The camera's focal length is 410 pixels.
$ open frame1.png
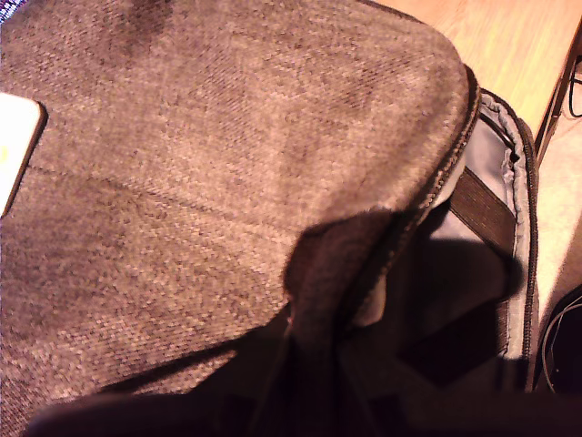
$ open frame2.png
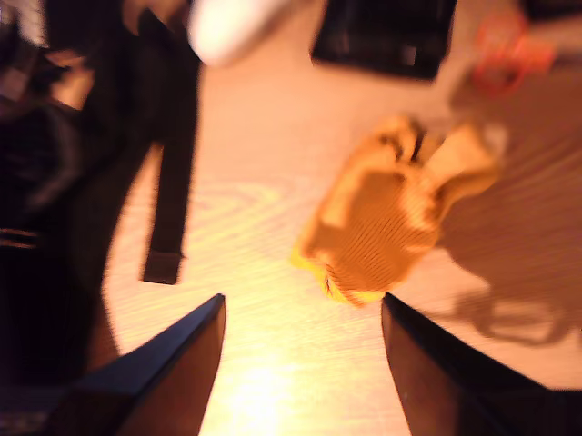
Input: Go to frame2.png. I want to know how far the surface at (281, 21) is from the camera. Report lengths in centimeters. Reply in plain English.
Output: From the lens, the surface at (281, 21) is about 30.4 centimeters away.
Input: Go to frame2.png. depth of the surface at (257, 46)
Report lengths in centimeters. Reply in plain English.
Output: The surface at (257, 46) appears at a camera distance of 30.5 centimeters.
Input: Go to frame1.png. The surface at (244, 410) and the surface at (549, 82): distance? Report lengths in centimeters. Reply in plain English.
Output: Between the surface at (244, 410) and the surface at (549, 82), the distance is 38.1 centimeters.
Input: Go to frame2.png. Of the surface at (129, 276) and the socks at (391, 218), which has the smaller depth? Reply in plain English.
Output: Of the two, the surface at (129, 276) and the socks at (391, 218), the one nearest the camera is the socks at (391, 218).
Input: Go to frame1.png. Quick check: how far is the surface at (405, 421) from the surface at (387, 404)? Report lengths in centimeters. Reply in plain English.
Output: The segment joining the surface at (405, 421) and the surface at (387, 404) has a length of 1.0 centimeters.
